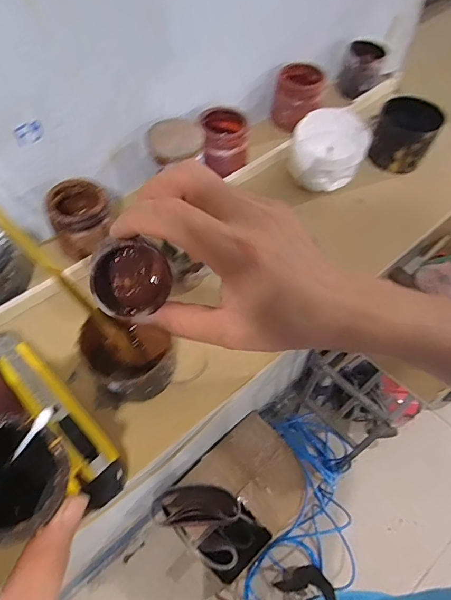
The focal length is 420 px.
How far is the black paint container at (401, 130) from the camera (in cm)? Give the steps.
Opposite edges: (421, 98), (384, 171)
Physical size ~ 8.9 cm
Size in the image = sqrt((421 - 384)**2 + (171 - 98)**2) = 82 px
Depth = focal length * physical size / size in the image = 420 * 8.9 / 82 = 45.6 cm
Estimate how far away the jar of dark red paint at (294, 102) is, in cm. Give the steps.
Opposite edges: (291, 63), (291, 132)
Physical size ~ 8.1 cm
Size in the image = 132 - 63 = 69 px
Depth = focal length * physical size / size in the image = 420 * 8.1 / 69 = 49.3 cm
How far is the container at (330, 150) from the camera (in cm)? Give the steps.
Opposite edges: (329, 107), (329, 193)
Physical size ~ 8.8 cm
Size in the image = 193 - 107 = 86 px
Depth = focal length * physical size / size in the image = 420 * 8.8 / 86 = 43.0 cm
